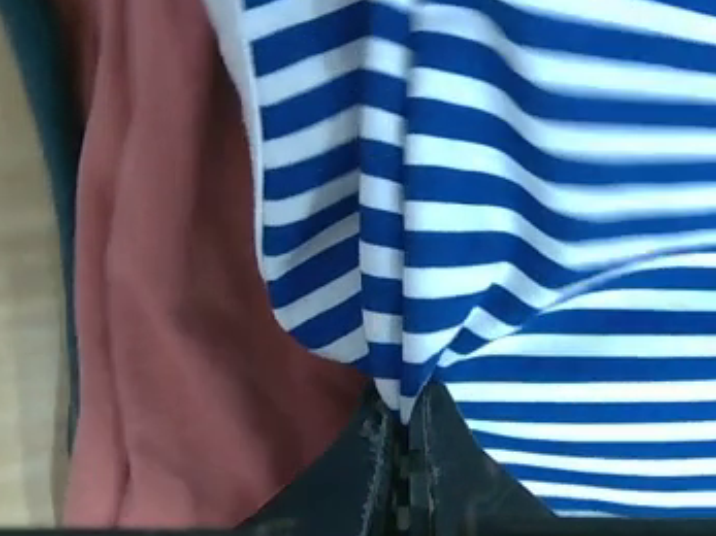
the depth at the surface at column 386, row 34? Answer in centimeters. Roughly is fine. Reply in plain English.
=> From where the picture was taken, the surface at column 386, row 34 is about 14cm away.
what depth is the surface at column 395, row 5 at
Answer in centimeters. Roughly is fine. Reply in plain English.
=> Relative to the camera, the surface at column 395, row 5 sits at a depth of 14cm.
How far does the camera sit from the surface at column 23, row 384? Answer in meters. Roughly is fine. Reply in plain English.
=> The distance from the camera to the surface at column 23, row 384 is 0.18m.
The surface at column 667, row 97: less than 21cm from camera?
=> yes
